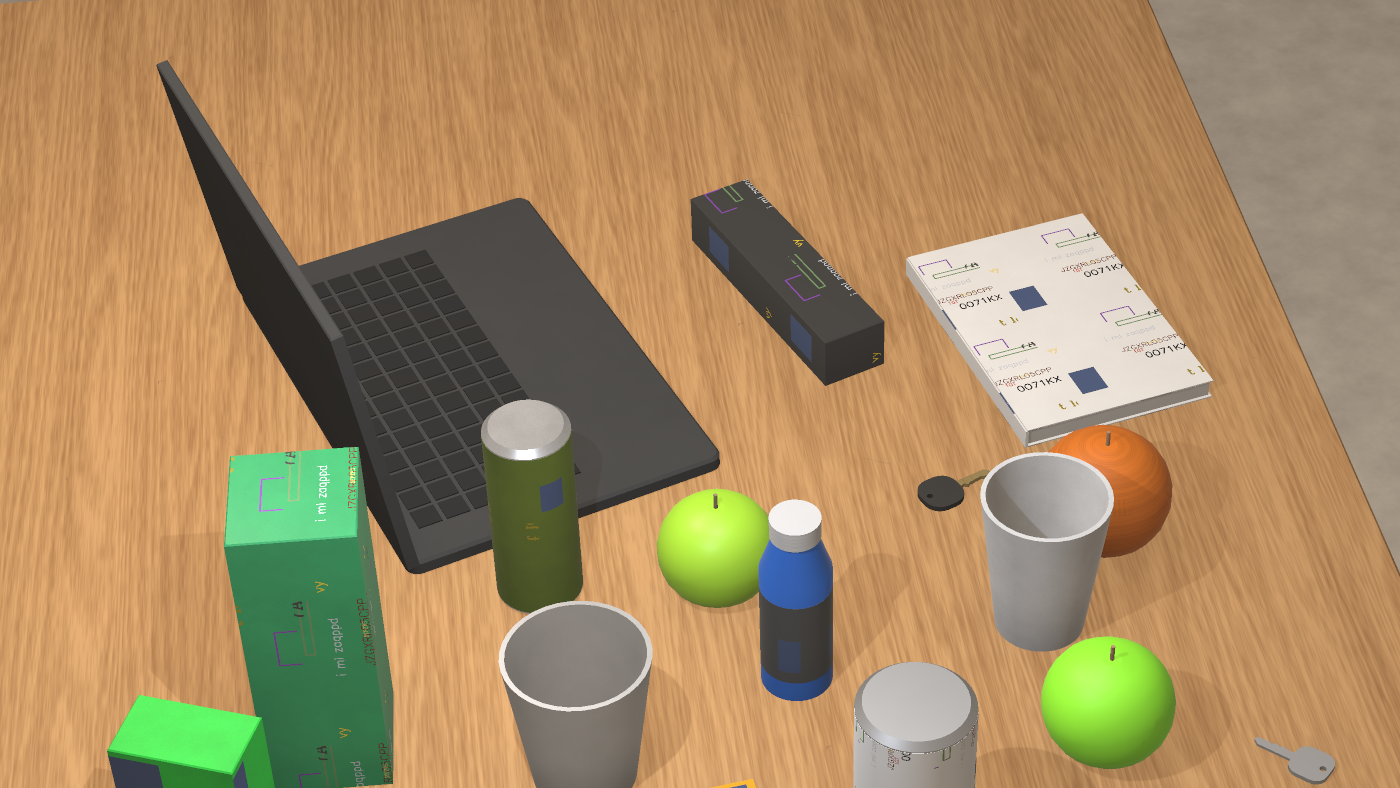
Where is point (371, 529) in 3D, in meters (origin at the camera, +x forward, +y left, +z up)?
(1.838, 0.207, -0.086)

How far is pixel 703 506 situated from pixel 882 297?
1.026 ft

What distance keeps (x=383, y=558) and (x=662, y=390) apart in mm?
224

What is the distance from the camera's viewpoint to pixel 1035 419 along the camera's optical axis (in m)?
1.877

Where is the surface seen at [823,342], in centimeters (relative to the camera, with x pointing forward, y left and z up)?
(190.8, -8.1, 3.4)

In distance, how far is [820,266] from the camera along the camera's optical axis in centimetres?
196.7

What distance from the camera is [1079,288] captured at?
1978mm

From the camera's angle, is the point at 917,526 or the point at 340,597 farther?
the point at 917,526

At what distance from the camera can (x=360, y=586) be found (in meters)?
1.570

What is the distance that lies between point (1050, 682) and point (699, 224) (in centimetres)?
51.6

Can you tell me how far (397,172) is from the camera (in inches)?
83.80

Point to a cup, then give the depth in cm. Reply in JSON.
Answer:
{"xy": [1044, 569], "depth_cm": 168.3}

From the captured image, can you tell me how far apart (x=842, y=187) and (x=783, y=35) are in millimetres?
202

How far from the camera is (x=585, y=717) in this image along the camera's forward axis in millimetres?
1587

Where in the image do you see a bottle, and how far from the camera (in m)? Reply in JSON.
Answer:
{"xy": [796, 604], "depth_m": 1.662}

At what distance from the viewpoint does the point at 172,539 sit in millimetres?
1837

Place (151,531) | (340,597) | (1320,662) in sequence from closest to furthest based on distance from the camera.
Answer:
(340,597) → (1320,662) → (151,531)

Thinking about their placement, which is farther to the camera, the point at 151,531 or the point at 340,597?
the point at 151,531

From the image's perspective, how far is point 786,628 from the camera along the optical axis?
1.676m
